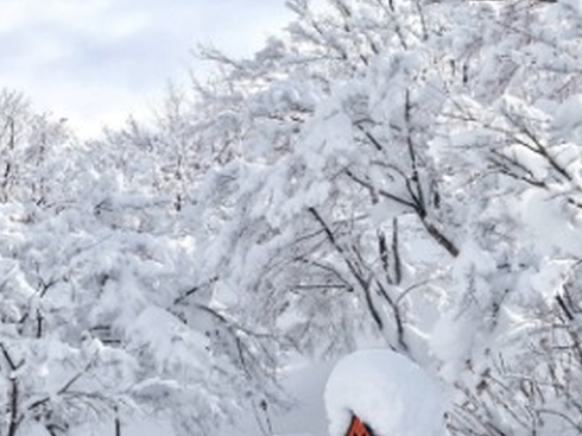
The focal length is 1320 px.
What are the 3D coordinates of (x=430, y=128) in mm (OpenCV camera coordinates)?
(1587, -1012, 14901)

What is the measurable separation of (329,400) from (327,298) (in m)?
7.69

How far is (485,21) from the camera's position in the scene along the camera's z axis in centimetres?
1010

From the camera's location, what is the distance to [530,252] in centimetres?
1292

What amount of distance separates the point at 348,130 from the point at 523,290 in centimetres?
314

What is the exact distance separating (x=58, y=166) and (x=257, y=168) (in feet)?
39.4

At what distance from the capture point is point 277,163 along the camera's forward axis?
51.7 ft

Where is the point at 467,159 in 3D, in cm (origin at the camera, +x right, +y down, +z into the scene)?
(119, -39, 884)

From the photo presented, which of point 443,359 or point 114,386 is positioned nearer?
point 443,359

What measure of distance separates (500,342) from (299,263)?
4509 millimetres

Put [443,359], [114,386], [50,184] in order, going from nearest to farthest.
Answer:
[443,359] → [114,386] → [50,184]

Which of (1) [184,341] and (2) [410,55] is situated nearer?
(2) [410,55]

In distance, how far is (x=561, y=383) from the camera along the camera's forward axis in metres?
16.9

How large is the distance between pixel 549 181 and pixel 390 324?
342 inches

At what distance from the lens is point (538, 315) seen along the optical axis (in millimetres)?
14237

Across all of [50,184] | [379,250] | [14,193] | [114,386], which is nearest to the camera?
[114,386]

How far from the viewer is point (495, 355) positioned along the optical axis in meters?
14.0

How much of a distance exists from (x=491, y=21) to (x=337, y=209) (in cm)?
742

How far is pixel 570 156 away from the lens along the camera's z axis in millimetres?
9277

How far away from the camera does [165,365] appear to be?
17948 mm

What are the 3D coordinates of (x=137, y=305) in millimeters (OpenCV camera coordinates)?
(-2161, 1235, 18779)

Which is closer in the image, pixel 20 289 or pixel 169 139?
pixel 20 289

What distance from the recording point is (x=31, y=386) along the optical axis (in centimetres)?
1458
